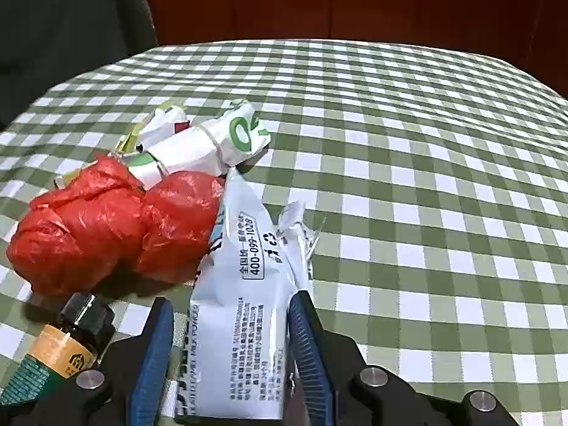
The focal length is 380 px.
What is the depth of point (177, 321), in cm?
14.8
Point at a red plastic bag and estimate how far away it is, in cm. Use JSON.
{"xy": [179, 210], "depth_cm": 14.7}
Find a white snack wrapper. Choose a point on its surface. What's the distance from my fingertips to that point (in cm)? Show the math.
Where the fingertips would meet: pixel (233, 318), depth ~ 12.9 cm
White snack wrapper: pixel (233, 365), depth ~ 11.0 cm
Ahead = object depth - fingertip depth = 11.0 - 12.9 = -1.9 cm
Right of the fingertips ~ 0.0 cm
Down from the fingertips ~ 1.0 cm
Straight-line distance = sqrt(ahead**2 + right**2 + down**2) = sqrt((-1.9)**2 + 0.0**2 + 1.0**2) = 2.1 cm
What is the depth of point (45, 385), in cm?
10.7
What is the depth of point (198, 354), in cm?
11.4
